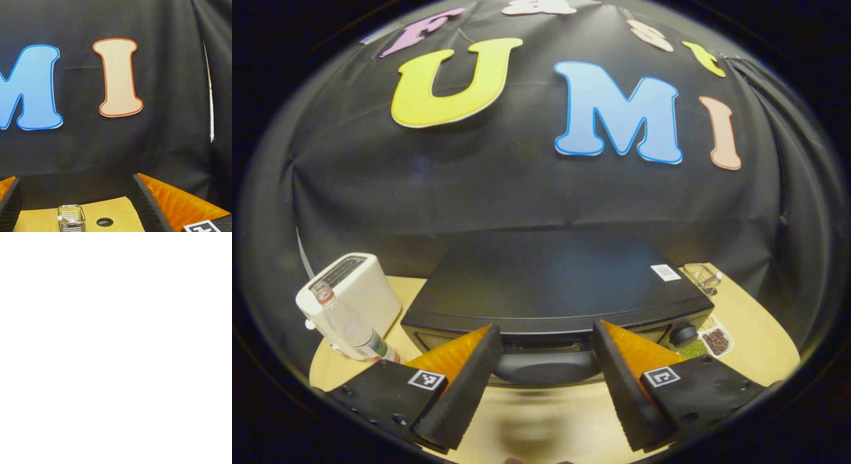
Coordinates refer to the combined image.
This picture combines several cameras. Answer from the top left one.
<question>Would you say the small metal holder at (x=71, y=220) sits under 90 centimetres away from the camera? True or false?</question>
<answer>true</answer>
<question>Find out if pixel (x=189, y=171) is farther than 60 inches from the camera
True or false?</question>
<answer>false</answer>
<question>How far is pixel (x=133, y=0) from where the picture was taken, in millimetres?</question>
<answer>around 744 millimetres</answer>
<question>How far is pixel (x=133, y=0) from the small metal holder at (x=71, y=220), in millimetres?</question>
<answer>around 892 millimetres</answer>
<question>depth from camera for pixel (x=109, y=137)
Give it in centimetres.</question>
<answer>around 76.0 centimetres</answer>
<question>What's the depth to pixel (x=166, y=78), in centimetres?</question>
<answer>around 82.2 centimetres</answer>
